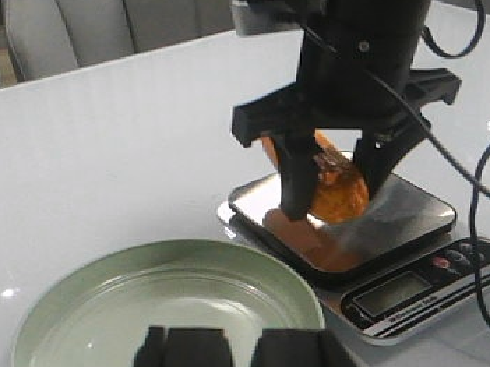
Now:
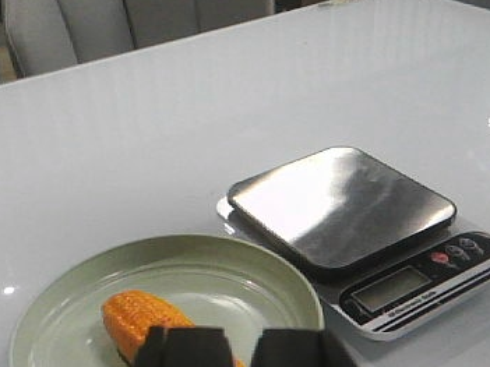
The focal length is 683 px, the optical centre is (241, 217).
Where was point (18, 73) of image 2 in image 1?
[19, 76]
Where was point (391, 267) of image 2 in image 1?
[392, 271]
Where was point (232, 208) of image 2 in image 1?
[233, 212]
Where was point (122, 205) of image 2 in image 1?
[122, 209]
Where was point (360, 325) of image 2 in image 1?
[361, 330]
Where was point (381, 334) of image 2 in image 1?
[382, 339]
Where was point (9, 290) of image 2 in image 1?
[8, 293]
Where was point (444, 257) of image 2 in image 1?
[445, 262]
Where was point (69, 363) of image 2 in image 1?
out of view
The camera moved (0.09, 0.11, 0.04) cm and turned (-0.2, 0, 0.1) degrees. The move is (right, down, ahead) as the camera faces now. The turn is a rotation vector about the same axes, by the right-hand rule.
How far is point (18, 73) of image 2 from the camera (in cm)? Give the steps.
Same point in image 1: (19, 76)
Lens distortion: small
Without the rotation = (19, 76) rotated by (0.2, 0, -0.1) degrees = (19, 74)
Shift in x = 19 - 18 = 1 px, too small to triangulate
Depth ≈ 108.7 cm
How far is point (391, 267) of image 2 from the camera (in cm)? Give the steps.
Same point in image 1: (392, 271)
Lens distortion: small
Without the rotation = (392, 271) rotated by (0.2, 0, -0.1) degrees = (392, 268)
Shift in x = 392 - 391 = 1 px, too small to triangulate
Depth ≈ 48.2 cm
